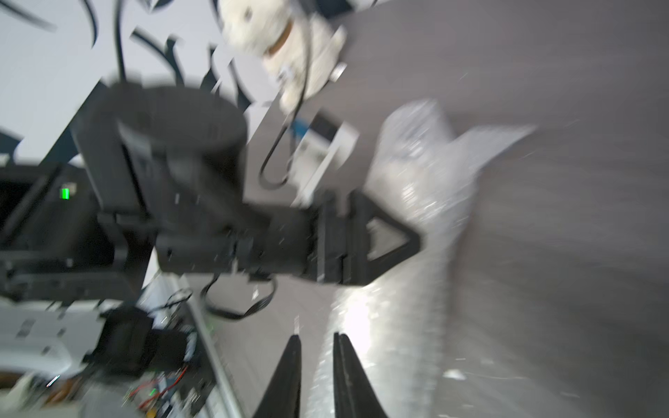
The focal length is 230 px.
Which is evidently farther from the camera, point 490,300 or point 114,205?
point 490,300

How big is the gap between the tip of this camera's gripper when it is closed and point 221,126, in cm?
10.3

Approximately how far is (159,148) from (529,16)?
412 mm

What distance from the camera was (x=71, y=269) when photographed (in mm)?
129

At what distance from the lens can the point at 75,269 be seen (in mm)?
130

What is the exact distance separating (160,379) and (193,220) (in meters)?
0.440

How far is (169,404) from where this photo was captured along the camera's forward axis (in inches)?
14.35

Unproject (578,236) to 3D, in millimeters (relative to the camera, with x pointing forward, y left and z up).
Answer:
(180, -196, -19)

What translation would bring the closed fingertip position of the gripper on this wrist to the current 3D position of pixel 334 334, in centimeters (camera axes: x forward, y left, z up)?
(16.5, -1.1, -7.7)

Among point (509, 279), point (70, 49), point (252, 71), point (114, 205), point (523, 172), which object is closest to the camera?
point (114, 205)

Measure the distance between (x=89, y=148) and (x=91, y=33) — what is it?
1.898ft

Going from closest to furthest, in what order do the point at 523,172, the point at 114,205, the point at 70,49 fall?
the point at 114,205
the point at 523,172
the point at 70,49

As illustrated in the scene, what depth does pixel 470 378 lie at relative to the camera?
185mm

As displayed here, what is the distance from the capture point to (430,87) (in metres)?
0.329

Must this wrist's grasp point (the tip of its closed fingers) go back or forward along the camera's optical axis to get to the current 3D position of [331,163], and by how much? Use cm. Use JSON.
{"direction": "forward", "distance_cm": 11.2}

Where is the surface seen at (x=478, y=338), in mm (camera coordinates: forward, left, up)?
(192, -127, -98)

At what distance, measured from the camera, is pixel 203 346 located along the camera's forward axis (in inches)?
15.46

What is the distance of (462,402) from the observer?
18.2cm

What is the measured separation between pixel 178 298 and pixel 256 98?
511 millimetres

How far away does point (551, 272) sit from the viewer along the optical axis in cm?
18.1

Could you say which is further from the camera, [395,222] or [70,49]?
[70,49]

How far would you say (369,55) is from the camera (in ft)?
1.475

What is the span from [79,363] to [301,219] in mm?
324

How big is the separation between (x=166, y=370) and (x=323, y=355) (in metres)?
0.276

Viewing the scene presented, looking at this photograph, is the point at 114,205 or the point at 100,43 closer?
the point at 114,205

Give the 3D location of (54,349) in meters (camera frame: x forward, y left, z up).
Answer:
(0.258, 0.298, -0.144)

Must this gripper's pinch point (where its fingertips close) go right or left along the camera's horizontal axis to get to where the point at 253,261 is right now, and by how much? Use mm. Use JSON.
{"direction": "left", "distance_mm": 48}
